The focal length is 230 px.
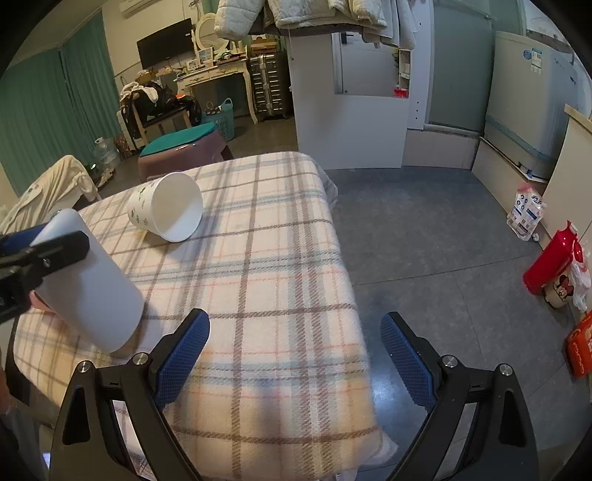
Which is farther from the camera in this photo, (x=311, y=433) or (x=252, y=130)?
(x=252, y=130)

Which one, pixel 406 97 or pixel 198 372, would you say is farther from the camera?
pixel 406 97

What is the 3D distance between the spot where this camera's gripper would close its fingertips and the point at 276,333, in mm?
39

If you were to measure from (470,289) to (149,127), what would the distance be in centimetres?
226.6

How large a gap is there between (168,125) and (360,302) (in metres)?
2.565

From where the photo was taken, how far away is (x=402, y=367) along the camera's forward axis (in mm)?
81

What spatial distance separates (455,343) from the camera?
56.2cm

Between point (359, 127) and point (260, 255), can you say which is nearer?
point (260, 255)

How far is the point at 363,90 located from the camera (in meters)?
0.984

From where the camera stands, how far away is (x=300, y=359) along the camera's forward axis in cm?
14.1

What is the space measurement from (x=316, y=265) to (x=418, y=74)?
128.3 centimetres

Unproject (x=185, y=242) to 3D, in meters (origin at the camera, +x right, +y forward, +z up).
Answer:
(-0.121, 0.229, 0.006)

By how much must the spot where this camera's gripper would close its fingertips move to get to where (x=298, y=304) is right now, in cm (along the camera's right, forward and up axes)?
(0.0, 3.9, -0.6)

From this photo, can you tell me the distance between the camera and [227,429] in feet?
0.360

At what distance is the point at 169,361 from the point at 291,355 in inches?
3.63

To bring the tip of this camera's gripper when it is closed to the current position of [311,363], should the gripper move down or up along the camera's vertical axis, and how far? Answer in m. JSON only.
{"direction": "down", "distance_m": 0.040}

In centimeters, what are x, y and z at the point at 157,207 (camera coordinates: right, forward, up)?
(-13.5, 19.2, 4.0)

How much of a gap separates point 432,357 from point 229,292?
157 millimetres

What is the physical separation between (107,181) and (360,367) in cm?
280.0

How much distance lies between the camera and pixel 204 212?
26.1cm

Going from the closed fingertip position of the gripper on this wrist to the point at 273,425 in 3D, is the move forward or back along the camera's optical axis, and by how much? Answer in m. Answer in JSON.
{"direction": "back", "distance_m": 0.018}

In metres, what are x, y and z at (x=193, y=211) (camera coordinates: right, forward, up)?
(-0.116, 0.238, 0.041)

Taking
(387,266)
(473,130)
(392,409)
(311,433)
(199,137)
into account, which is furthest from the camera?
(473,130)

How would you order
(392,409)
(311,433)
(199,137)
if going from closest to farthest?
(311,433)
(392,409)
(199,137)

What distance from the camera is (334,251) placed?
19.9 cm

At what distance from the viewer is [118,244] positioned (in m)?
0.247

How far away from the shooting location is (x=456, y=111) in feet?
3.072
